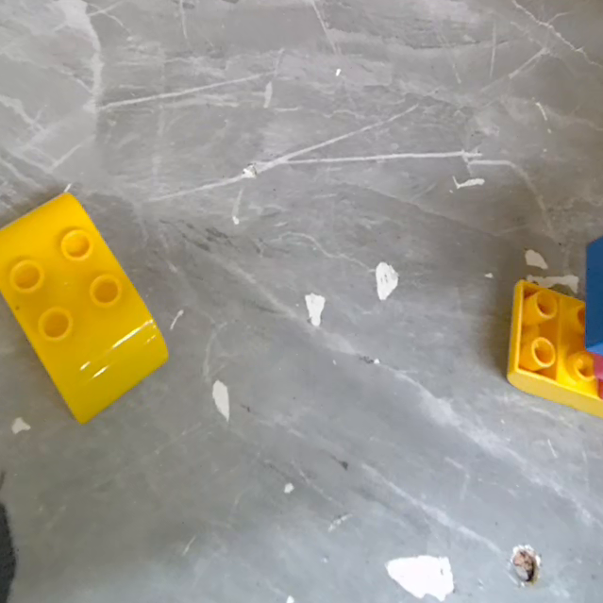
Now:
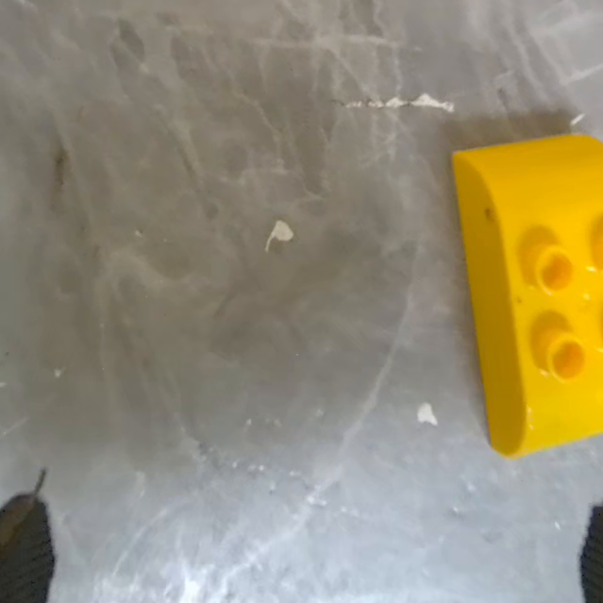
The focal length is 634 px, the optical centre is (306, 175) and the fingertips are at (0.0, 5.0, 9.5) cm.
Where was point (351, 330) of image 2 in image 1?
out of view
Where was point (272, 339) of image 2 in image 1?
out of view
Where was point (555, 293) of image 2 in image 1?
[31, 289]
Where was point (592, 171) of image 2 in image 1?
[52, 209]
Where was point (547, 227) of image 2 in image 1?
[20, 255]
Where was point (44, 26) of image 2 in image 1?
out of view
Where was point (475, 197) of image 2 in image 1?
out of view
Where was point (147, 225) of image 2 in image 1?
out of view
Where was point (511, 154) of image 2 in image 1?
[5, 227]
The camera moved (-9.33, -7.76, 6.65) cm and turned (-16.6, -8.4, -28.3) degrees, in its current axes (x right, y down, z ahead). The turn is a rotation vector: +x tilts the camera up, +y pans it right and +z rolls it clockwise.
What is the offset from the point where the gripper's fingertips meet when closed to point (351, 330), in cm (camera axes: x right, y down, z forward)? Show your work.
Same point in image 1: out of view, so can't triangulate
Estimated depth ≈ 13.7 cm
Right of the camera ≈ 1.0 cm
Down from the camera ≈ 3.2 cm
Offset = (right, down, depth) - fingertips = (1.0, 3.2, 13.7) - (0.0, 5.0, 9.5) = (1.0, -1.8, 4.2) cm
Is that point where the fingertips would close? no
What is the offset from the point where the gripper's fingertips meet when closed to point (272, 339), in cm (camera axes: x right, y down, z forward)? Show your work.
Same point in image 1: out of view, so can't triangulate
Estimated depth ≈ 13.4 cm
Right of the camera ≈ -0.7 cm
Down from the camera ≈ 3.3 cm
Offset = (right, down, depth) - fingertips = (-0.7, 3.3, 13.4) - (0.0, 5.0, 9.5) = (-0.7, -1.7, 3.9) cm
Is that point where the fingertips would close? no
